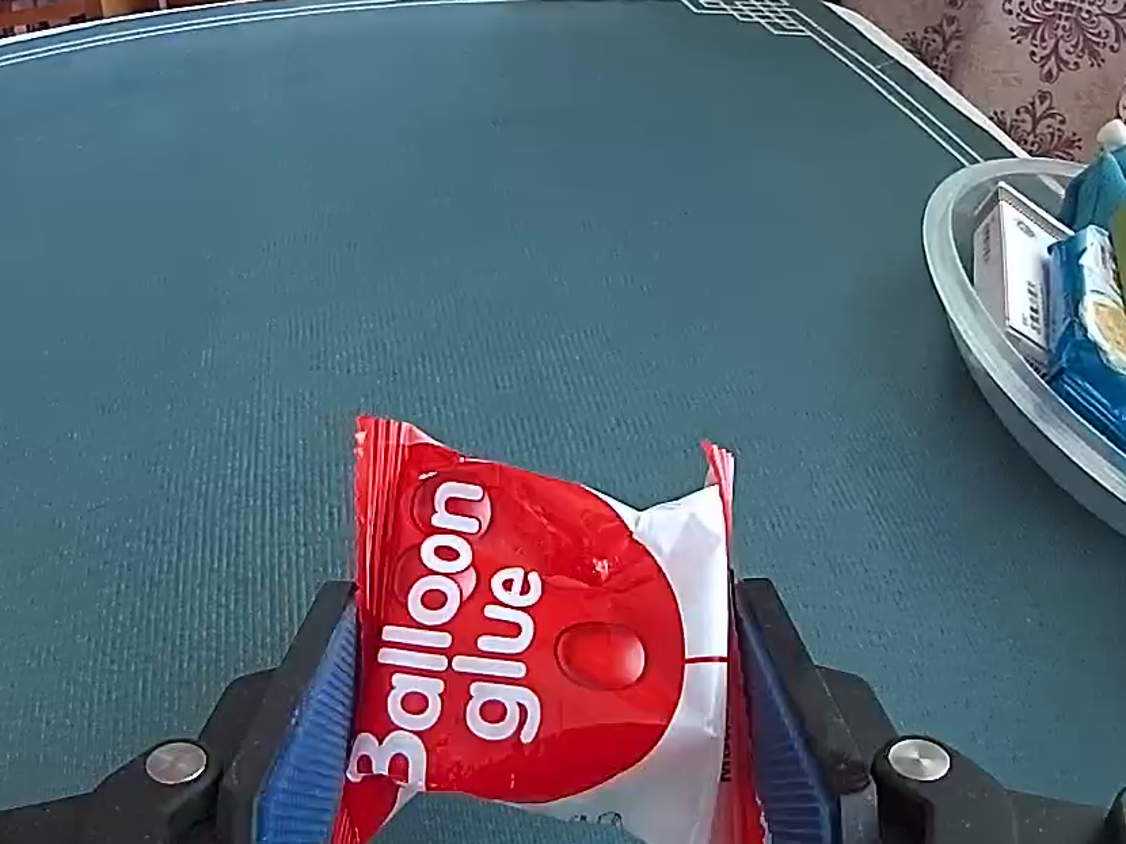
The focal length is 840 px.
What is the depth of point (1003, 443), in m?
0.240
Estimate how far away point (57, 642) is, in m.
0.169
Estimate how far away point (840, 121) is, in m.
0.396
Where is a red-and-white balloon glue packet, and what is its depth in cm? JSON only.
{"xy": [544, 630], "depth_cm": 10.5}
